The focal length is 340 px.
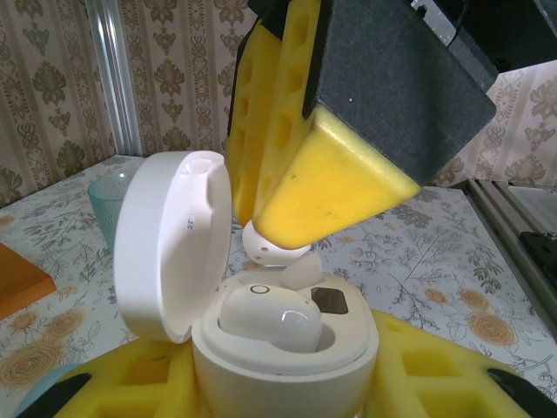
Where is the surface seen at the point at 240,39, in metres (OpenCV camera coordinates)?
(-0.076, -0.318, 0.631)

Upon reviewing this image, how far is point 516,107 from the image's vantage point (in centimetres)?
58.0

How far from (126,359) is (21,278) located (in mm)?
359

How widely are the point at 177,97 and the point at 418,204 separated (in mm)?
520

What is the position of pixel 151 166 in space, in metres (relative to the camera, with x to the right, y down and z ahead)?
(-0.024, -0.008, 0.063)

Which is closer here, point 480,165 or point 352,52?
point 352,52

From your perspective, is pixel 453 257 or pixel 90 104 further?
pixel 90 104

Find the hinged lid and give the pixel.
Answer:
[171, 244]

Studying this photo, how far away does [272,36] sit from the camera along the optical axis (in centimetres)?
10.3

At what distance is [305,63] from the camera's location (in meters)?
0.074

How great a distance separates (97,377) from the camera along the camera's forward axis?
0.198 ft

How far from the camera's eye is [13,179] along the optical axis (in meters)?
0.536

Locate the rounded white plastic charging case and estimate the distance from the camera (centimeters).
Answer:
[287,356], 5.8 centimeters

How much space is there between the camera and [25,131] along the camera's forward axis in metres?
0.547

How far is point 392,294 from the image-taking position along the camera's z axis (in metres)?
0.353

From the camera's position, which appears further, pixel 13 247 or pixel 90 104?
pixel 90 104

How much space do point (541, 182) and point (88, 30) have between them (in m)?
0.905

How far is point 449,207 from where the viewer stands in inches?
21.19

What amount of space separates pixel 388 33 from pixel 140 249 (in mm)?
65
